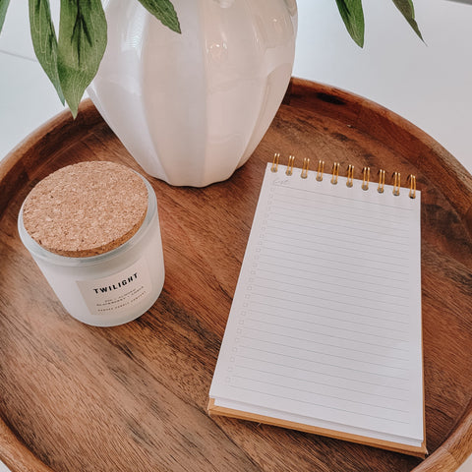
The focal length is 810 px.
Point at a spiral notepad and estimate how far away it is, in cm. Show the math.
Position in the image: (329, 310)
Opposite edges: (326, 434), (332, 165)
Apparent size = sqrt((332 - 326)**2 + (434 - 165)**2) = 269 px
Real size ~ 20.1 cm
Depth = focal length * real size / apparent size = 810 * 20.1 / 269 = 60.5 cm
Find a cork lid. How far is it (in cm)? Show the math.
Position in the image: (86, 208)
Opposite edges: (24, 224), (147, 193)
Apparent size = sqrt((147 - 24)**2 + (224 - 193)**2) = 127 px
Real size ~ 8.5 cm
Depth = focal length * real size / apparent size = 810 * 8.5 / 127 = 54.2 cm
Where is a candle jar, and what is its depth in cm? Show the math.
Position in the image: (96, 240)
Opposite edges: (65, 167), (128, 321)
Apparent size = sqrt((128 - 65)**2 + (321 - 167)**2) = 166 px
Real size ~ 11.3 cm
Depth = focal length * real size / apparent size = 810 * 11.3 / 166 = 55.1 cm
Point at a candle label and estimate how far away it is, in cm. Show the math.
Position in the image: (117, 290)
Opposite edges: (85, 301), (149, 277)
Apparent size = sqrt((149 - 85)**2 + (301 - 277)**2) = 68 px
Real size ~ 4.9 cm
Depth = focal length * real size / apparent size = 810 * 4.9 / 68 = 58.4 cm
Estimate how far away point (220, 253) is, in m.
0.66
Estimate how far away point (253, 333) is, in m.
0.60
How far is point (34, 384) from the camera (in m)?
0.59
